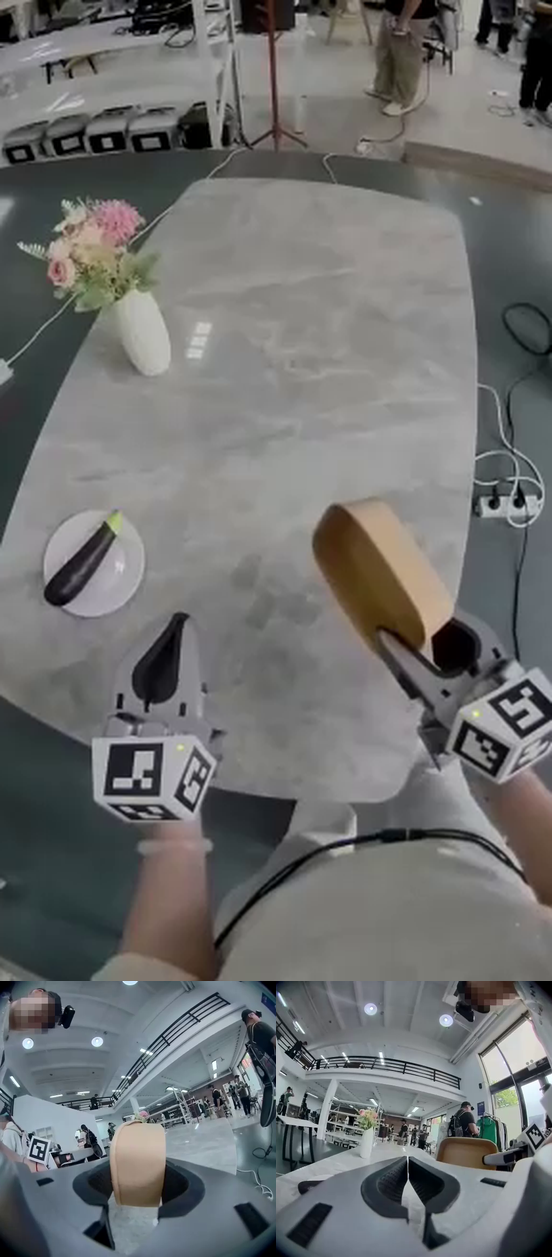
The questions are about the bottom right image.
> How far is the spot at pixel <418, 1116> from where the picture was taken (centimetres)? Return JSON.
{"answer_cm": 563}
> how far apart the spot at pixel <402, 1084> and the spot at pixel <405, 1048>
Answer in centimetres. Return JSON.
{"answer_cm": 231}
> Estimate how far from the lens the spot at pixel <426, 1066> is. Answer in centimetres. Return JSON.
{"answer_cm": 300}
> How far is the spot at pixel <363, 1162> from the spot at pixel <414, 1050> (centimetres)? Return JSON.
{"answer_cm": 458}
